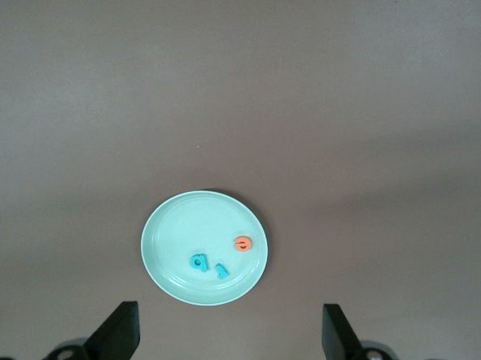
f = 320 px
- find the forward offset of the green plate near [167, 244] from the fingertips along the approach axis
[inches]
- approx. 14 in
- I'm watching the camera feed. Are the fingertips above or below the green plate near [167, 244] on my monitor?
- below
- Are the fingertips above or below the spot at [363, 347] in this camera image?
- above
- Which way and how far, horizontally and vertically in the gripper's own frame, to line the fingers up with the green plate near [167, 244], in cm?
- left: 13 cm / down: 6 cm
